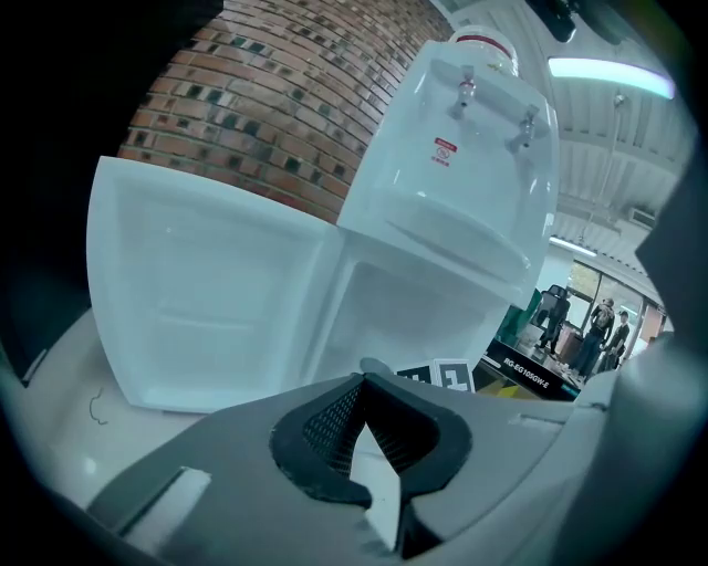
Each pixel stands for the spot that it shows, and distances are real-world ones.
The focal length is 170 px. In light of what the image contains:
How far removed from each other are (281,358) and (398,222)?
0.799 ft

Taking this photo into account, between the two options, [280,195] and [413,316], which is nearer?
[413,316]

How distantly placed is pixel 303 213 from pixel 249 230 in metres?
0.061

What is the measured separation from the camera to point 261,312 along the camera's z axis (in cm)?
18.8

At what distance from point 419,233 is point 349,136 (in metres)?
0.565

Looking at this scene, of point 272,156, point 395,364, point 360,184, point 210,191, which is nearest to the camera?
point 210,191

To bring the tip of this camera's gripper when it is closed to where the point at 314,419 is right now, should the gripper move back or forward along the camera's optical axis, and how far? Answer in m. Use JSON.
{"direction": "back", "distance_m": 0.055}

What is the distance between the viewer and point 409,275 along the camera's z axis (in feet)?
0.675

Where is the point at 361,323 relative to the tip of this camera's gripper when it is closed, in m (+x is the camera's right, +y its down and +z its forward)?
(0.000, 0.005, 0.135)

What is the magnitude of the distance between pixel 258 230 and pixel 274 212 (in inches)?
0.99

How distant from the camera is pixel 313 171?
471mm

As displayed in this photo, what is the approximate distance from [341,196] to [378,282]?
0.461m

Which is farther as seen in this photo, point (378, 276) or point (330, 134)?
point (330, 134)

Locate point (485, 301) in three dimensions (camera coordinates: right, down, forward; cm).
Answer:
(18.8, 2.5, 20.6)

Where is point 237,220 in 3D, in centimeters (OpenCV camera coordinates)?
(-11.6, -6.3, 13.8)

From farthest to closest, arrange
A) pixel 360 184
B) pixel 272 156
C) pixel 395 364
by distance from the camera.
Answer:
1. pixel 272 156
2. pixel 395 364
3. pixel 360 184

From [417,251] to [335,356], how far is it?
20.3 cm

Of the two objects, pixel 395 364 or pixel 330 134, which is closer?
pixel 395 364

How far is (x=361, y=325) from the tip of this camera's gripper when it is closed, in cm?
13.6

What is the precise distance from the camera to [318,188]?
1.641 feet

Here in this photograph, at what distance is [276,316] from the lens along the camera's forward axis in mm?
200

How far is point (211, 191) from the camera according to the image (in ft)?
0.384

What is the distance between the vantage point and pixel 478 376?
43.8 cm

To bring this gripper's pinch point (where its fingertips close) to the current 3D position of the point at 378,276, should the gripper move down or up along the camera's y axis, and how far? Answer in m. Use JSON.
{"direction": "up", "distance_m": 0.063}

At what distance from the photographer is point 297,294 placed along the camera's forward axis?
0.203 m

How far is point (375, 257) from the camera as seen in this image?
0.679ft

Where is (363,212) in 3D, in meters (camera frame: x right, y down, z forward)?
(0.009, -0.080, 0.177)
